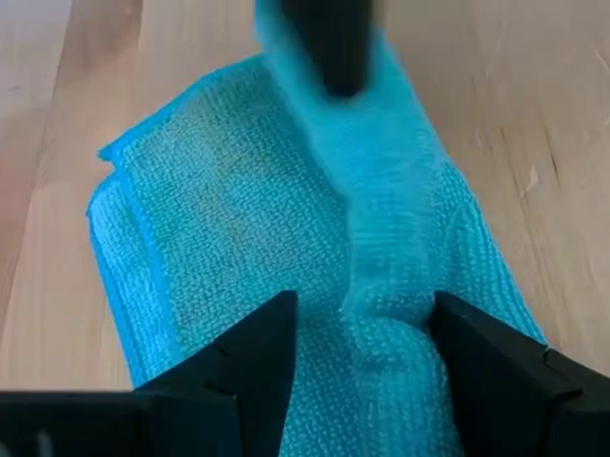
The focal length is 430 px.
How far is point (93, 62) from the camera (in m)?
0.190
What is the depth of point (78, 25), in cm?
20.4
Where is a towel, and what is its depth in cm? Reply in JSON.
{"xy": [280, 188], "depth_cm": 13.5}
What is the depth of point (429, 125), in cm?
12.4
